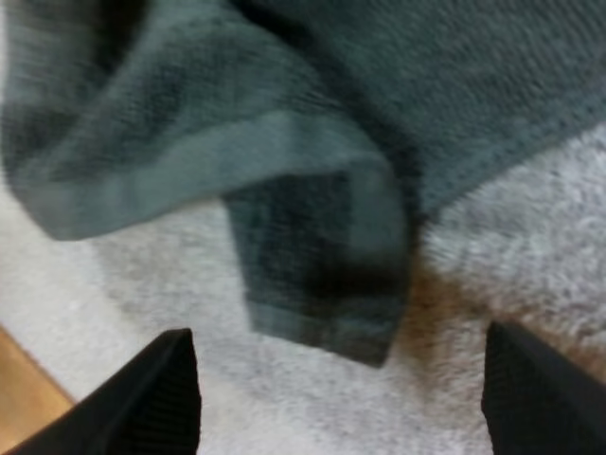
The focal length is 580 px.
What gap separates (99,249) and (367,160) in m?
0.159

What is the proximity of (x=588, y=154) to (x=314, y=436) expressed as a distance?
0.364ft

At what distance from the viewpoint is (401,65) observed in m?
0.136

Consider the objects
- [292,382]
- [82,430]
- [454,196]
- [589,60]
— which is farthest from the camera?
[292,382]

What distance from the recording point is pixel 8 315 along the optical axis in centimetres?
31.6

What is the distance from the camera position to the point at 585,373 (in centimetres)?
8.4

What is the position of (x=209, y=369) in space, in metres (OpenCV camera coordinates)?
(-0.036, 0.047, 0.206)

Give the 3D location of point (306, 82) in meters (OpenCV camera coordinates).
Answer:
(-0.001, -0.038, 0.143)

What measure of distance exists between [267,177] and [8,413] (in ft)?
0.909

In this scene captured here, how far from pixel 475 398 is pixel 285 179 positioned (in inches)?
2.73

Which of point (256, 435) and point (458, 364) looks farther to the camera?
point (256, 435)

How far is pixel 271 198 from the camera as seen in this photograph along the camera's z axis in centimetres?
13.5

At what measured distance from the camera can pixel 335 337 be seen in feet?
0.451

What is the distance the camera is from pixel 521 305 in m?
0.129

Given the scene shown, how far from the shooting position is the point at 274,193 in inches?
5.27

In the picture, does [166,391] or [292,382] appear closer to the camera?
[166,391]

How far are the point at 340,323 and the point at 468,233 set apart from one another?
0.037 meters

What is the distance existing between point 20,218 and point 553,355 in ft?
0.901

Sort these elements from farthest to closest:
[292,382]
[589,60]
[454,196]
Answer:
[292,382]
[454,196]
[589,60]

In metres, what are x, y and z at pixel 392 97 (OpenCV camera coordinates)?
(0.020, -0.033, 0.139)

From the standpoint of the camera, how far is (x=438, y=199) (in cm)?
13.9

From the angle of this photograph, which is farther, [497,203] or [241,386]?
[241,386]

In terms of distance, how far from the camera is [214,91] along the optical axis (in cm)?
13.6
